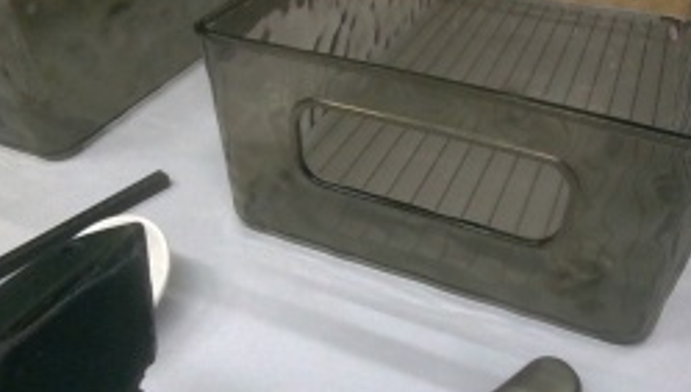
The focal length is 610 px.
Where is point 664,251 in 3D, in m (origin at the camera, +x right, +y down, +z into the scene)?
(0.084, 0.015, 0.153)

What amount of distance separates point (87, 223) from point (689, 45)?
11.82 inches

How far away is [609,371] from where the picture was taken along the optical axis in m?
0.173

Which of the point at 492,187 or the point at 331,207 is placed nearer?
the point at 331,207

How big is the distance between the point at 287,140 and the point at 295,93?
19 millimetres

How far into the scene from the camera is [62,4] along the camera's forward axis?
24.4 centimetres

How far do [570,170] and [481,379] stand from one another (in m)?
0.067

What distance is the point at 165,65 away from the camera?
30.8 centimetres

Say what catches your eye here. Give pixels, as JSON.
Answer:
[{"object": "white ceramic spoon", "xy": [154, 248]}]

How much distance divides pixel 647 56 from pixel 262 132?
239 millimetres

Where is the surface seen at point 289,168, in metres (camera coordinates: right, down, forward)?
(-0.018, -0.009, 0.198)

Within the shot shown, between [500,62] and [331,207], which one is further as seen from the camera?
[500,62]

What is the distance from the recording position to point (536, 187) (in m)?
0.237

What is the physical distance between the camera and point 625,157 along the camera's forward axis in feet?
0.464

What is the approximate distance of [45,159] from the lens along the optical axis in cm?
26.8

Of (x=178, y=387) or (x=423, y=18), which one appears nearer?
(x=178, y=387)

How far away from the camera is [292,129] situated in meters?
0.187

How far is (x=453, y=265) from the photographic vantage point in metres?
0.191
